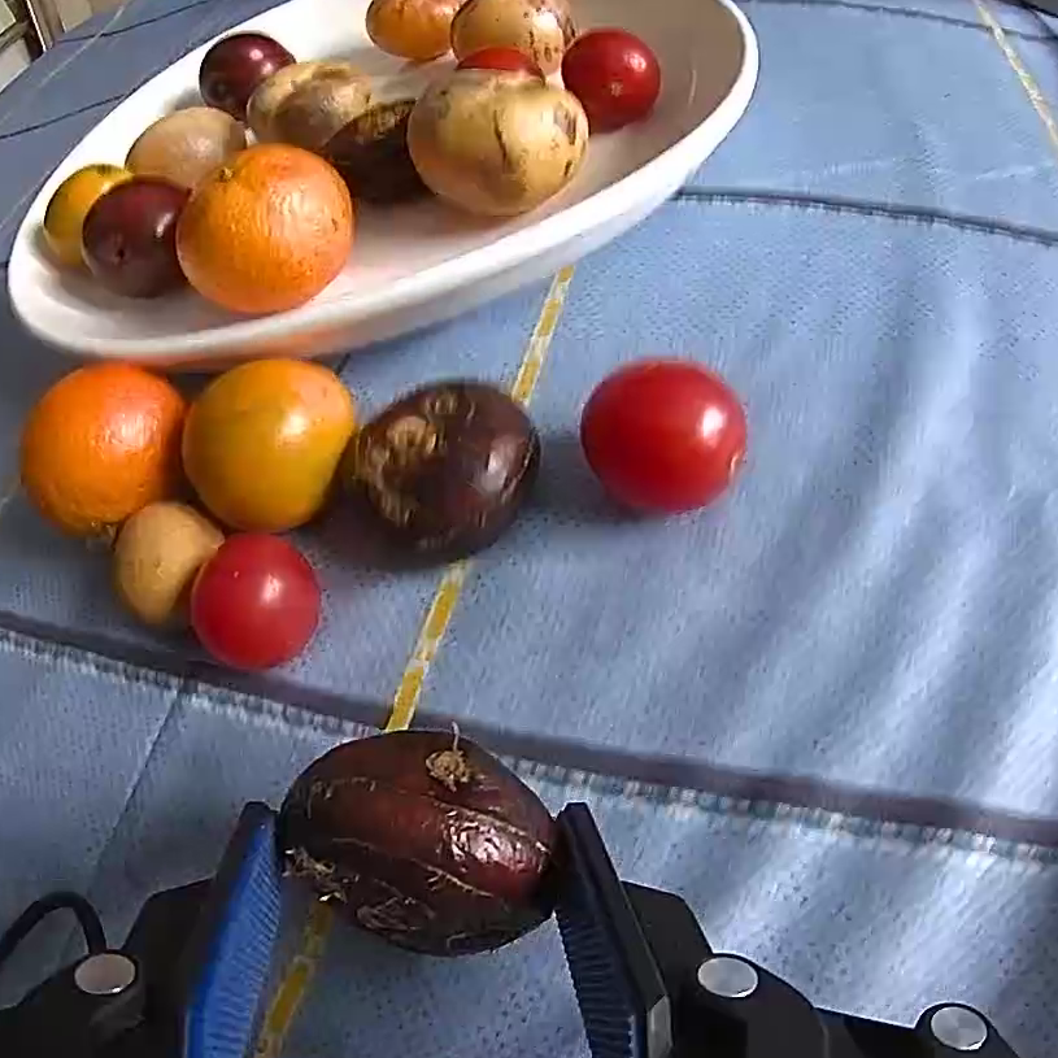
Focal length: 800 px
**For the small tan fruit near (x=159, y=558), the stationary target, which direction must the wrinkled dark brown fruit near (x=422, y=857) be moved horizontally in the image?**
left

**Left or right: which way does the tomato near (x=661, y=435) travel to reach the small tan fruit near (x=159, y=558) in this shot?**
left

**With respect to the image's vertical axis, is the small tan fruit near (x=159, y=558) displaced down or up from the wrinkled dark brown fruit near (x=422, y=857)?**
up

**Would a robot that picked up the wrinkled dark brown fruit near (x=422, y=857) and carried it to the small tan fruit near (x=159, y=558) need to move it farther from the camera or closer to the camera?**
farther

